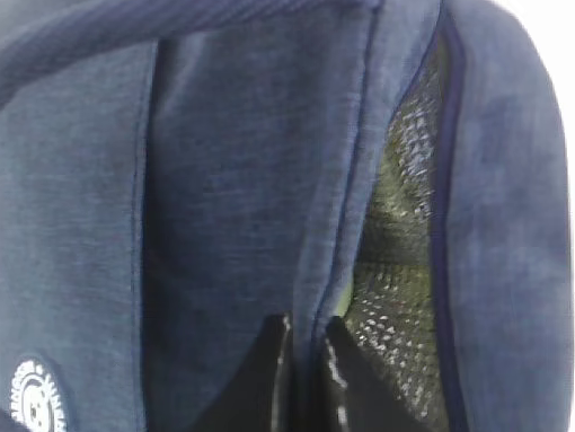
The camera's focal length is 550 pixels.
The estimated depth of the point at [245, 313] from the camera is 140 millimetres.
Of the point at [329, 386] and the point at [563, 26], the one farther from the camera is the point at [563, 26].
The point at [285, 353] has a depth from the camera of 100 millimetres.
